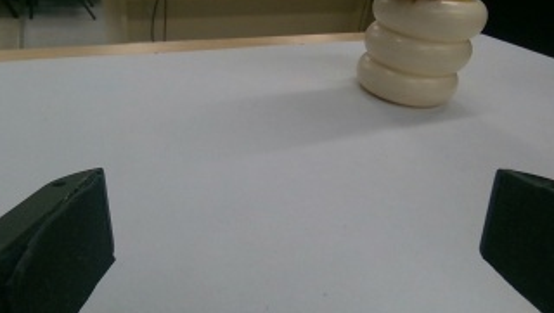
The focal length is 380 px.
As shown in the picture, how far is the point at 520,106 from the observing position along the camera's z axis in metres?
0.429

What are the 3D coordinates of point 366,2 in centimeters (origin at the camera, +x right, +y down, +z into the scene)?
(43.4, -75.6, 190.8)

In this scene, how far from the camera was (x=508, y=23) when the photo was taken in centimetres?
115.7

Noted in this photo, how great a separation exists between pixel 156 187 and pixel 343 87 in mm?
250

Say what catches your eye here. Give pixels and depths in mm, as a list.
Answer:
- holder (419, 49): 354 mm

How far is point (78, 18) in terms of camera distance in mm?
2820

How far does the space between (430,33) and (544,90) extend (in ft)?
0.786

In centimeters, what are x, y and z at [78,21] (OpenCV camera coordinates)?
(-148.4, -100.9, 276.7)

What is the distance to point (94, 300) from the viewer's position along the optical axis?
157mm

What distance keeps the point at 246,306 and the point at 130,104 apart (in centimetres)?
21.8

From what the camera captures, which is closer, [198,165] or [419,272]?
[419,272]

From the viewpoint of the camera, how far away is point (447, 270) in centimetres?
20.4

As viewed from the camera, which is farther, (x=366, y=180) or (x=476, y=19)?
(x=476, y=19)

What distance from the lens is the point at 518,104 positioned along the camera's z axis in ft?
1.418

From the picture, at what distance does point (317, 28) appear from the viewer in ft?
6.116

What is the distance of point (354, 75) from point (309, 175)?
22.1 centimetres

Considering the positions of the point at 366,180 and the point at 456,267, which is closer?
the point at 456,267

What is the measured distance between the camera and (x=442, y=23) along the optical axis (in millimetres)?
338
